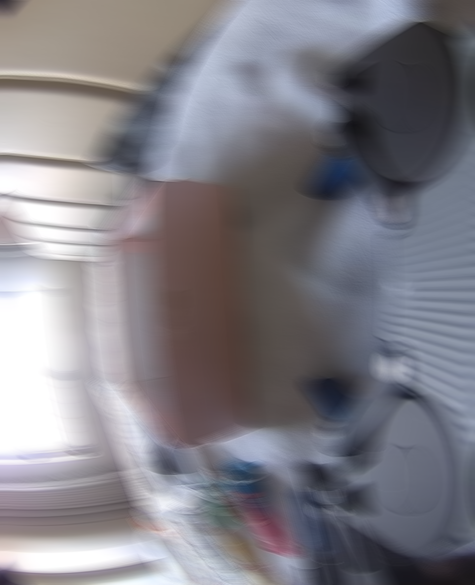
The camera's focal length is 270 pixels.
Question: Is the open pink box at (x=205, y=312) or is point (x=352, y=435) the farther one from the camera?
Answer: The open pink box at (x=205, y=312).

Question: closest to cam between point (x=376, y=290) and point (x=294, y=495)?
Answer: Point (x=376, y=290).

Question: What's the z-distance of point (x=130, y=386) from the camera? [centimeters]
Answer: About 30.6 cm.

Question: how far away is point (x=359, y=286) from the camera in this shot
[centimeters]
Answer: About 12.1 cm.

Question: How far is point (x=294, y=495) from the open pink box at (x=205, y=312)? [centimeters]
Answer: About 15.9 cm.

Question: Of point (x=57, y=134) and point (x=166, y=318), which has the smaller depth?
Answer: Point (x=166, y=318).

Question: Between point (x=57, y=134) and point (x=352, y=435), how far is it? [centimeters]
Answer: About 44.3 cm.

